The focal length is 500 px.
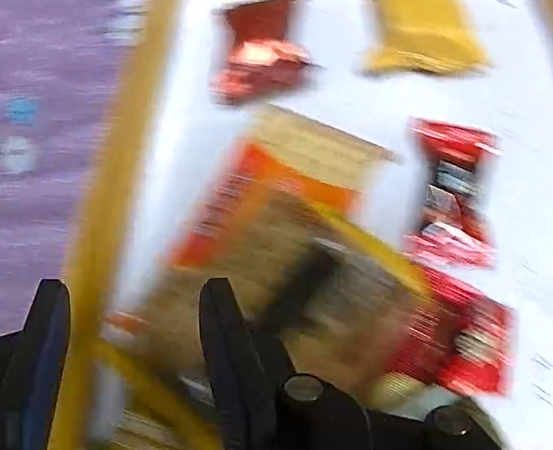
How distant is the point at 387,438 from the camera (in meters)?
0.081

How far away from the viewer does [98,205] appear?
0.196 metres

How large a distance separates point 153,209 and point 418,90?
146mm

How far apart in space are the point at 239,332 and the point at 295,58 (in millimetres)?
163

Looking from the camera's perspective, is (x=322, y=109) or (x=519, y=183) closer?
(x=519, y=183)

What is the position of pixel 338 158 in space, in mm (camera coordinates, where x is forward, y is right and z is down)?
(213, 27, -28)

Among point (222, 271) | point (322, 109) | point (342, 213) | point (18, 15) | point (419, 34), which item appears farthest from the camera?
point (18, 15)

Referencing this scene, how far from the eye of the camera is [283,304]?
0.555ft

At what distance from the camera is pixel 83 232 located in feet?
0.612

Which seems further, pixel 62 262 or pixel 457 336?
pixel 62 262

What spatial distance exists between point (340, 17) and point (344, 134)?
0.094 meters

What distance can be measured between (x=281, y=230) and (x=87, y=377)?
0.319 ft

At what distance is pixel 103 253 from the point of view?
201 mm

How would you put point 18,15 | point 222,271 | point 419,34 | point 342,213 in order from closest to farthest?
point 222,271
point 342,213
point 419,34
point 18,15

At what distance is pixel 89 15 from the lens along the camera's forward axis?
29.4 cm

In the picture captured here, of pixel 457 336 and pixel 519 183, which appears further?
pixel 519 183

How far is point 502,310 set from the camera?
194mm

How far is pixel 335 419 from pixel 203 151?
182mm

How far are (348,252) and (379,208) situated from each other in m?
0.052

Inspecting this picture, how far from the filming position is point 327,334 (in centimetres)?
16.7

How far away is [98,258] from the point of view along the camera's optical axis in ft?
0.647

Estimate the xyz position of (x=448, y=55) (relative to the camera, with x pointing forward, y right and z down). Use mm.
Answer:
(231, 90, -79)

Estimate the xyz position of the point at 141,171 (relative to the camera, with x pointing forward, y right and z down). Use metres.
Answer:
(0.234, -0.065, -0.026)
